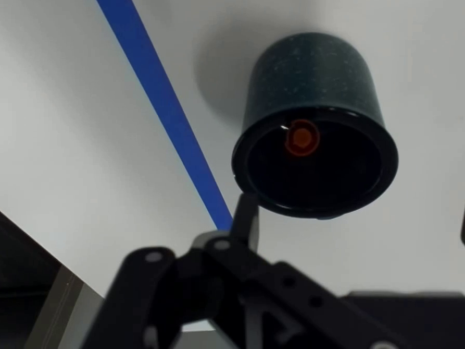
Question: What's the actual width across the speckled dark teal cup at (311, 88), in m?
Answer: Looks like 0.095 m.

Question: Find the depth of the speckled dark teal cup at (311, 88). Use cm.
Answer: 22.2 cm or so.

